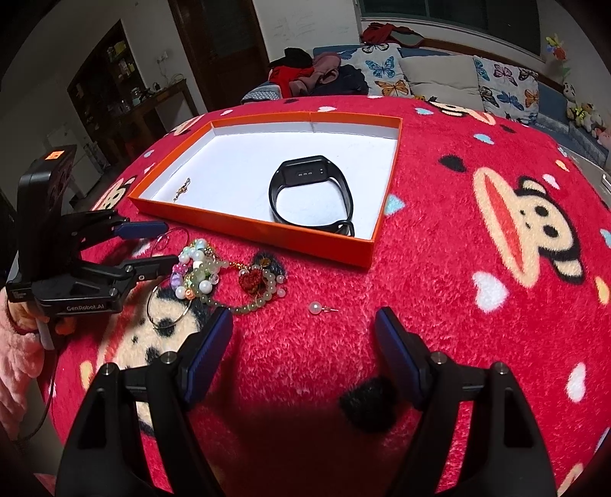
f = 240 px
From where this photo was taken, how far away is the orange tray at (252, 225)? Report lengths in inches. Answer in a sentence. The range from the camera to the orange tray at (252, 225) is 6.3 inches.
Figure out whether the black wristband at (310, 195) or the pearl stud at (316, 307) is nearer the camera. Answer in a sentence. For the pearl stud at (316, 307) versus the black wristband at (310, 195), closer to the camera is the pearl stud.
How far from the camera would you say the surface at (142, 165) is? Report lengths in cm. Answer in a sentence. The distance between the lens and the surface at (142, 165) is 38.8 centimeters.
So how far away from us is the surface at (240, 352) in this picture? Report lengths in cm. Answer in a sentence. The estimated depth of the surface at (240, 352) from the camera is 13.0 centimeters.
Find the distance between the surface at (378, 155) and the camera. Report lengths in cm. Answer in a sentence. From the viewpoint of this photo, the surface at (378, 155) is 22.8 centimeters away.
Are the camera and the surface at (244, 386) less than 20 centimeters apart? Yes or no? yes
